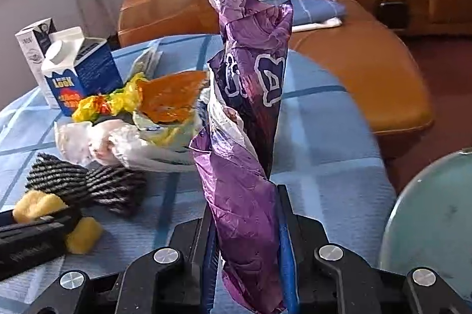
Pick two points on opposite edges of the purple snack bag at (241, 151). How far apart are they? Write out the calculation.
Real span ≈ 3.4 cm
Endpoints: (191, 150), (272, 152)
Span in pixels = √((272 − 191)² + (152 − 150)²) = 81 px
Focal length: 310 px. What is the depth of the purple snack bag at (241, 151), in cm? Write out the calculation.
Depth = focal length × real span / span in pixels = 310 × 3.4 / 81 = 13.0 cm
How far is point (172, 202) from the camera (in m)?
0.225
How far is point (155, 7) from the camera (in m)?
1.087
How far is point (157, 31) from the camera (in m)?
1.089
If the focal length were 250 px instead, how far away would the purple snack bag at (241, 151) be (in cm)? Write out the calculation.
Depth = focal length × real span / span in pixels = 250 × 3.4 / 81 = 10.5 cm
